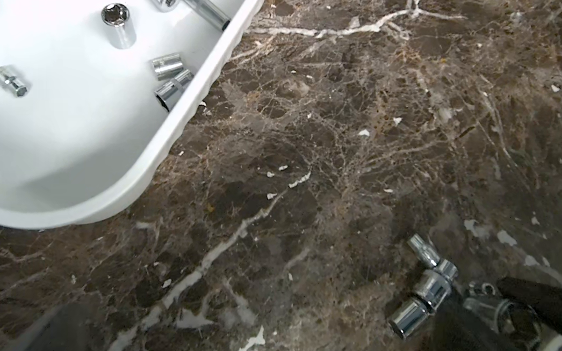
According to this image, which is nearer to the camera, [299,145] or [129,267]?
[129,267]

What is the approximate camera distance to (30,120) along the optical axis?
0.21 metres

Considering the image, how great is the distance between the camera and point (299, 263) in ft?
0.75

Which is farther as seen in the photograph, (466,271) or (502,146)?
(502,146)

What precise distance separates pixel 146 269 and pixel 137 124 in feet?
0.27

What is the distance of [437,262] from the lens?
0.23 meters

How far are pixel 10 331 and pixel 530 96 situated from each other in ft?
1.25

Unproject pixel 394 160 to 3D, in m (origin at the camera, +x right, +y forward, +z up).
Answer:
(0.079, 0.258, 0.012)

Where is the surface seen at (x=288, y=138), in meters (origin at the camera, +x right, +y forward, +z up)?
(0.004, 0.247, 0.025)

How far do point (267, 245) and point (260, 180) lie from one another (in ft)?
0.12

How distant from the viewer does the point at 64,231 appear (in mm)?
206

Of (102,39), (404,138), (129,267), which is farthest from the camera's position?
(404,138)

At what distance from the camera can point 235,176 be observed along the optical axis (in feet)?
0.77

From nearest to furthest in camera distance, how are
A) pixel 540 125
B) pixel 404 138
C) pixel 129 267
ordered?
pixel 129 267 → pixel 404 138 → pixel 540 125

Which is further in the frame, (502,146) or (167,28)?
(502,146)

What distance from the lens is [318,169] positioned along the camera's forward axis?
0.804ft

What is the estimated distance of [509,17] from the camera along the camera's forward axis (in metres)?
0.32

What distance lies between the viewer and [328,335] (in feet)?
0.72

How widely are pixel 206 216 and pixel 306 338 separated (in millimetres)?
85

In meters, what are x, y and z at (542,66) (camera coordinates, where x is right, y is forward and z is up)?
(0.222, 0.308, 0.089)

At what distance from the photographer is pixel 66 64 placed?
22.5 centimetres

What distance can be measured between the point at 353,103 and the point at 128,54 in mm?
163

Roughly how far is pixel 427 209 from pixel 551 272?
88 millimetres
